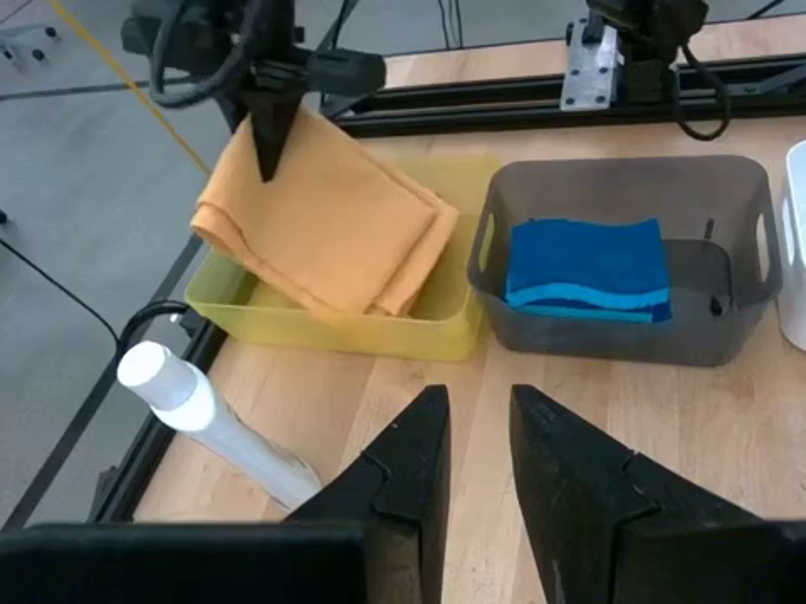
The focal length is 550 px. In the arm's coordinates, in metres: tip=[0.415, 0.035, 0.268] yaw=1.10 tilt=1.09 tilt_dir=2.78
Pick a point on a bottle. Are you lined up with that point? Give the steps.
Bottle: at (162, 378)
Going straight down, the gripper lands: below the image
Offset right in the image ≈ -0.165 m
Offset up in the image ≈ 0.095 m
Image right, in the arm's axes = (cos(yaw), sin(yaw)) = (cos(1.10), sin(1.10)) = (0.454, 0.891)
Image up, in the arm's axes = (-sin(yaw), cos(yaw)) = (-0.891, 0.454)
Move = offset right × image right + offset up × image up = -0.165 × (0.454, 0.891) + 0.095 × (-0.891, 0.454) = (-0.160, -0.104) m
Target = tip + move = (0.415, 0.035) + (-0.160, -0.104) = (0.255, -0.069) m
Length of the move = √((-0.160)² + (-0.104)²) = 0.191 m
Lined up (within 0.02 m)? 0.191 ≥ 0.02, so no
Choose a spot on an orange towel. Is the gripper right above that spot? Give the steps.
Orange towel: at (338, 229)
Going straight down, the gripper lands: below the image
Offset right in the image ≈ -0.117 m
Offset up in the image ≈ 0.281 m
Image right, in the arm's axes = (cos(yaw), sin(yaw)) = (cos(1.10), sin(1.10)) = (0.454, 0.891)
Image up, in the arm's axes = (-sin(yaw), cos(yaw)) = (-0.891, 0.454)
Move = offset right × image right + offset up × image up = -0.117 × (0.454, 0.891) + 0.281 × (-0.891, 0.454) = (-0.303, 0.023) m
Target = tip + move = (0.415, 0.035) + (-0.303, 0.023) = (0.112, 0.058) m
Length of the move = √((-0.303)² + 0.023²) = 0.304 m
Lined up (within 0.02 m)? 0.304 ≥ 0.02, so no
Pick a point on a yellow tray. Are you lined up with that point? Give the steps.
Yellow tray: at (435, 334)
Going straight down, the gripper lands: below the image
Offset right in the image ≈ -0.049 m
Offset up in the image ≈ 0.195 m
Image right, in the arm's axes = (cos(yaw), sin(yaw)) = (cos(1.10), sin(1.10)) = (0.454, 0.891)
Image up, in the arm's axes = (-sin(yaw), cos(yaw)) = (-0.891, 0.454)
Move = offset right × image right + offset up × image up = -0.049 × (0.454, 0.891) + 0.195 × (-0.891, 0.454) = (-0.196, 0.045) m
Target = tip + move = (0.415, 0.035) + (-0.196, 0.045) = (0.219, 0.080) m
Length of the move = √((-0.196)² + 0.045²) = 0.201 m
Lined up (within 0.02 m)? 0.201 ≥ 0.02, so no
